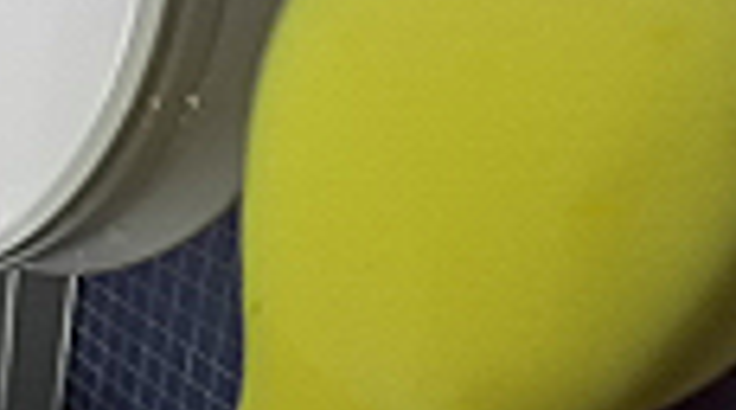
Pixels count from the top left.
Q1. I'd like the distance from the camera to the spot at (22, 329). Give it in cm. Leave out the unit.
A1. 100.2

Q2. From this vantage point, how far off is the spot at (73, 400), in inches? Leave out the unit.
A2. 42.4

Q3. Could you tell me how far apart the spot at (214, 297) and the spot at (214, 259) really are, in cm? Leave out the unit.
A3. 6.0

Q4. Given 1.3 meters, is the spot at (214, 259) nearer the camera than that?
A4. yes

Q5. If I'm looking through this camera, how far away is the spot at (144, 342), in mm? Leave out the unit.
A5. 951

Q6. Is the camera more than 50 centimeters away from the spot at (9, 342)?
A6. yes

